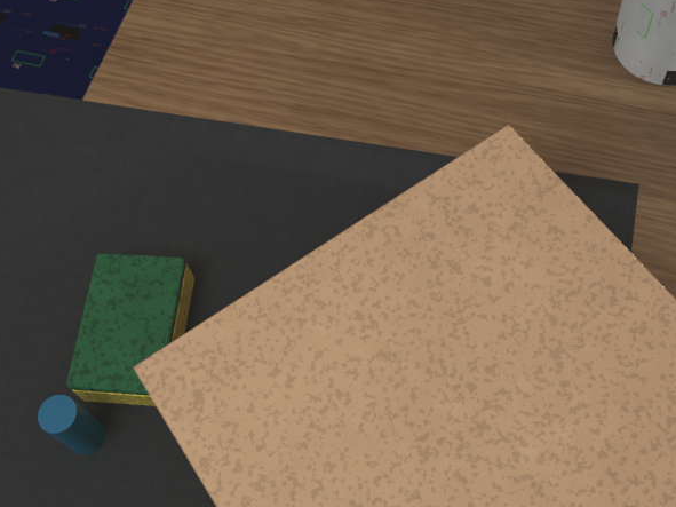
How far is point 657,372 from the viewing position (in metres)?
0.451

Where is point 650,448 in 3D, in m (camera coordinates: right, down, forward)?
(0.149, 0.093, 0.435)

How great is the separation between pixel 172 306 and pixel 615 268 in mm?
265

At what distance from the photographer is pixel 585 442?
0.439 meters

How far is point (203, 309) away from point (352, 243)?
5.66 inches

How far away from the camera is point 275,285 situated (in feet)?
1.610

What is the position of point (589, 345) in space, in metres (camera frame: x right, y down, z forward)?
(0.127, 0.046, 0.460)

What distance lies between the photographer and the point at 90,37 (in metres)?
1.669

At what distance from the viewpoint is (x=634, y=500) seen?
1.394ft

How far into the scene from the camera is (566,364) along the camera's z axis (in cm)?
45.7

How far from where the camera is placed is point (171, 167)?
2.120 ft

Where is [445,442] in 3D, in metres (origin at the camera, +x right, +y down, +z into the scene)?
(0.053, 0.092, 0.445)

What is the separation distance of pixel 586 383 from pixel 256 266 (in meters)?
0.241

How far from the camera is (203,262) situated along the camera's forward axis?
0.610 metres

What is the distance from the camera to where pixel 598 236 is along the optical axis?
486 mm
